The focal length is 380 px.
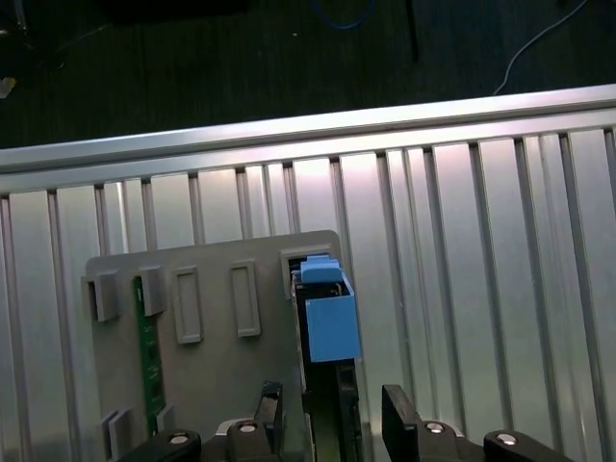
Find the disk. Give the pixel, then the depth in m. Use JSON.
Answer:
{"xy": [332, 328], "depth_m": 0.157}

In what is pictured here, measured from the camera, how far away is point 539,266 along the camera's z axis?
321 millimetres

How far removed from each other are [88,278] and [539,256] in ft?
1.195

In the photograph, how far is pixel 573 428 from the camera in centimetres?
31.7

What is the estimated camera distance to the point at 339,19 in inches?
46.22

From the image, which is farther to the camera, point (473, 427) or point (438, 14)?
point (438, 14)

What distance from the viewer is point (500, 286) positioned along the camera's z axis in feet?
1.049

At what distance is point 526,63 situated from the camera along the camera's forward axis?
119.7 cm

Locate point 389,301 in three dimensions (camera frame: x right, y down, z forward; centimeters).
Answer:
(6.7, 5.5, 31.7)

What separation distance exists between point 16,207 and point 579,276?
47.8cm

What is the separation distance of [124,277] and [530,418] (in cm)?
35.5

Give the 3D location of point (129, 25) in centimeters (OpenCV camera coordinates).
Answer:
(-54.9, -64.5, 115.4)

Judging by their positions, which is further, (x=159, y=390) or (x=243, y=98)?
(x=243, y=98)

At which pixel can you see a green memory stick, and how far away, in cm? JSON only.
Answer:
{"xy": [149, 357], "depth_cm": 28.7}

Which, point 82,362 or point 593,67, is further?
point 593,67

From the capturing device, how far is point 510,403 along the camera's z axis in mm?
317

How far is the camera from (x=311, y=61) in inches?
45.94

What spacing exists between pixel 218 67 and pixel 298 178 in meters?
0.995

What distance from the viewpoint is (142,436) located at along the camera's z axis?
0.973 ft
